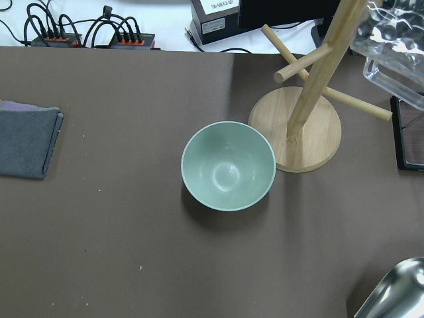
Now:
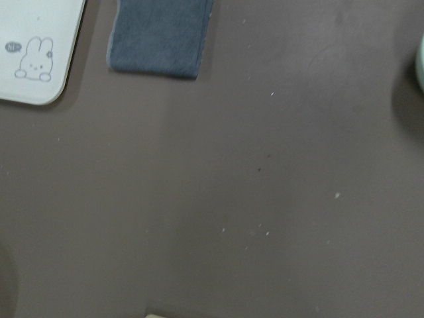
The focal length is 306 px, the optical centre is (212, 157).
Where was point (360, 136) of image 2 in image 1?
[159, 220]
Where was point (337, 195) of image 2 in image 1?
[140, 267]
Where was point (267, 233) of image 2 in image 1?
[87, 304]
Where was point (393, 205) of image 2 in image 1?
[181, 272]
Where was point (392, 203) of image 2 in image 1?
[180, 270]
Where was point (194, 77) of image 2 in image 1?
[41, 178]
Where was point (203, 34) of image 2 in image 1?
[52, 145]
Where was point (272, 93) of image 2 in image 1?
[100, 189]
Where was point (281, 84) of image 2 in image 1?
[106, 182]
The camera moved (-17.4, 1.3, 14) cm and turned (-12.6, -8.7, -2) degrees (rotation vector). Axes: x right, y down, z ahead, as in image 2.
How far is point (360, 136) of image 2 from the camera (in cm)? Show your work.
Same point in image 1: (159, 220)
Lens distortion: small
With the camera's turn undone = (159, 220) rotated by (12.6, 8.7, 2) degrees = (206, 150)
Disparity in x = 206 - 360 = -154 px
Pixels from centre = 206 - 212 = -6 px
Depth = (focal length * move right - pixels from centre * move ahead) / disparity = (306 * (-17.4) - (-6) * 14) / (-154) = (-5324.4 - (-84)) / (-154) = -5240.4 / (-154) = 34.0 cm
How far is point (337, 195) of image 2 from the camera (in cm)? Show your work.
Same point in image 1: (140, 267)
Lens distortion: small
With the camera's turn undone = (140, 267) rotated by (12.6, 8.7, 2) degrees = (188, 192)
Disparity in x = 188 - 337 = -149 px
Pixels from centre = 188 - 212 = -24 px
Depth = (focal length * move right - pixels from centre * move ahead) / disparity = (306 * (-17.4) - (-24) * 14) / (-149) = (-5324.4 - (-336)) / (-149) = -4988.4 / (-149) = 33.5 cm
